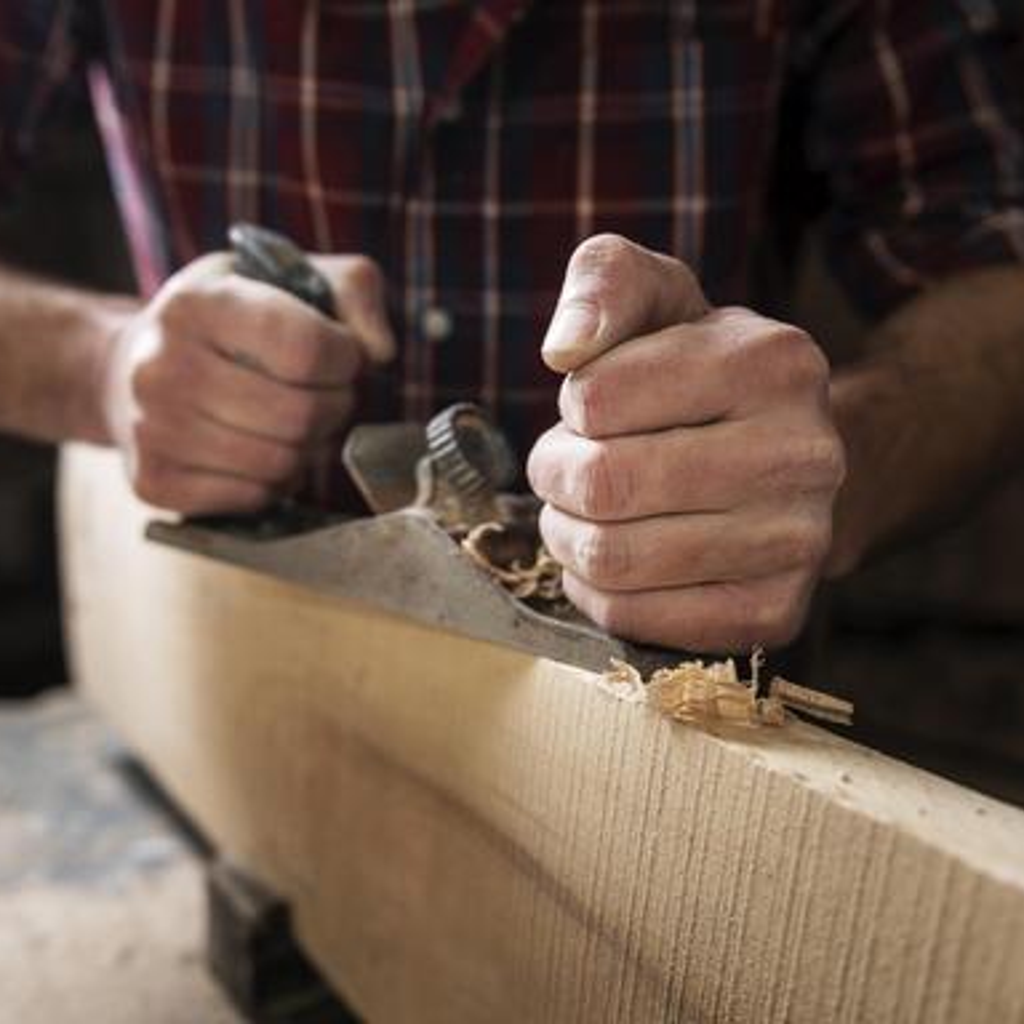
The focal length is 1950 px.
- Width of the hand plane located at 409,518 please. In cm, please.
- ~6.6 centimeters
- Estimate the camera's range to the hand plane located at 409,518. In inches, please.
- ~22.2 inches
